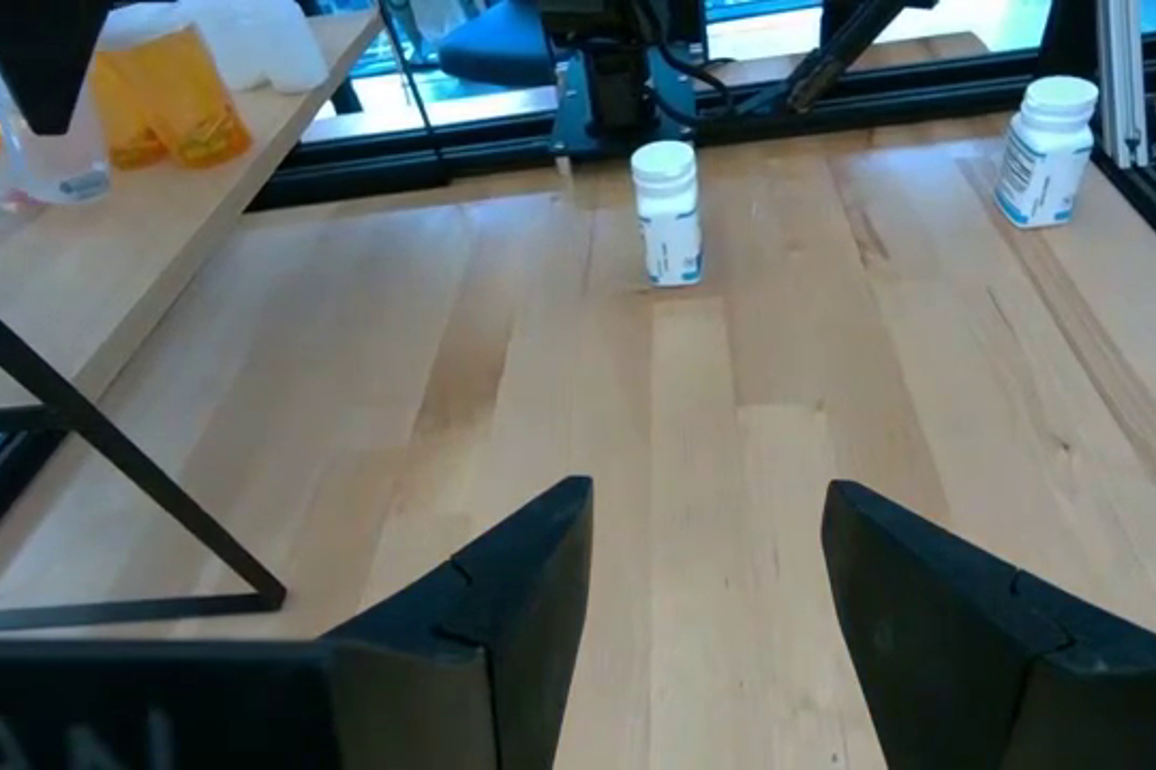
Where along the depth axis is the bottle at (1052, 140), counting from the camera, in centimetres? I'd estimate 42 cm.
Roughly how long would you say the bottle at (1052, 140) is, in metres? Around 0.09 m, longest side.
